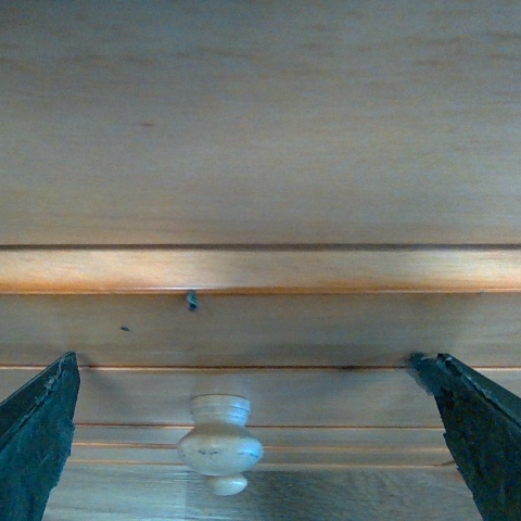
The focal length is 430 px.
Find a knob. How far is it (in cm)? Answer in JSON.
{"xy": [220, 444], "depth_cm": 11.1}
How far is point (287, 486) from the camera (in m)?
0.412
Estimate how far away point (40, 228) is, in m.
0.069
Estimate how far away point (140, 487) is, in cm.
41.8
